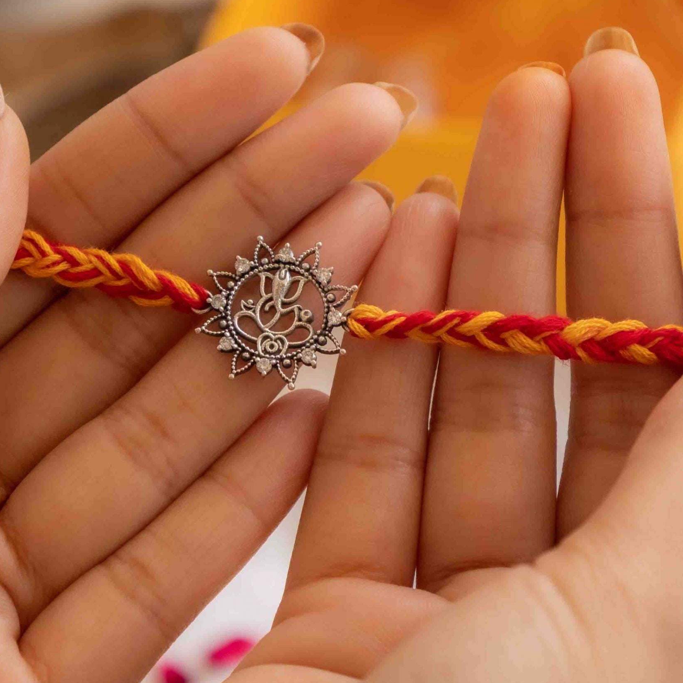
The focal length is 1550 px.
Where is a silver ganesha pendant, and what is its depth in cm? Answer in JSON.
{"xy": [275, 310], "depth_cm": 22.8}
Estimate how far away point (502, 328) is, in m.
0.211
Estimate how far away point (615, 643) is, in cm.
17.5
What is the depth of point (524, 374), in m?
0.216
